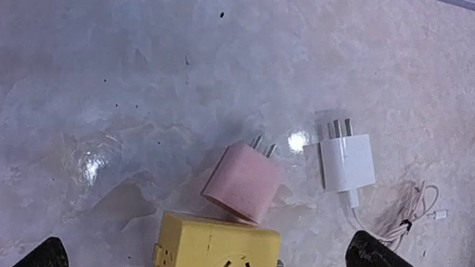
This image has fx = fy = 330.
**If the image is revealed gradually from the bottom up, which of the pink adapter or the yellow cube socket appears first?**
the yellow cube socket

**A curtain is raised over the photo from its bottom edge. Which of the pink adapter or the yellow cube socket gets covered first?**
the yellow cube socket

